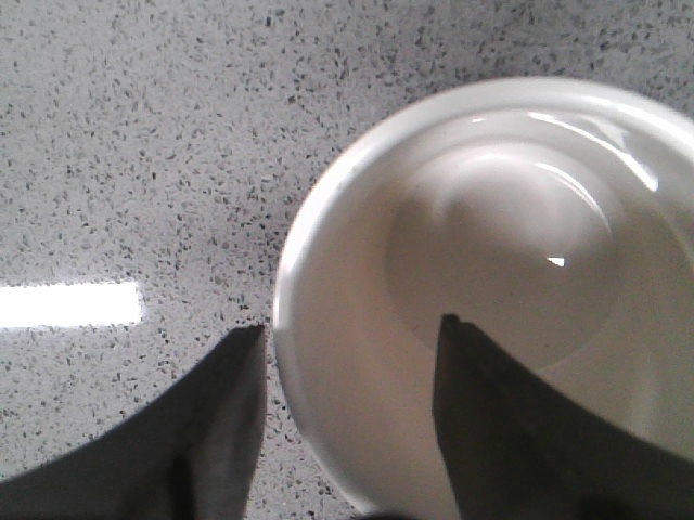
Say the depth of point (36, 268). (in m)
0.227 m.
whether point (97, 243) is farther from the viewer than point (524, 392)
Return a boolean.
True
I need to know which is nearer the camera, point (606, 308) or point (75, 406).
Point (606, 308).
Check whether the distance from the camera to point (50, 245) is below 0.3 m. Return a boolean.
True
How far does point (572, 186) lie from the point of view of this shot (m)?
0.169 m.
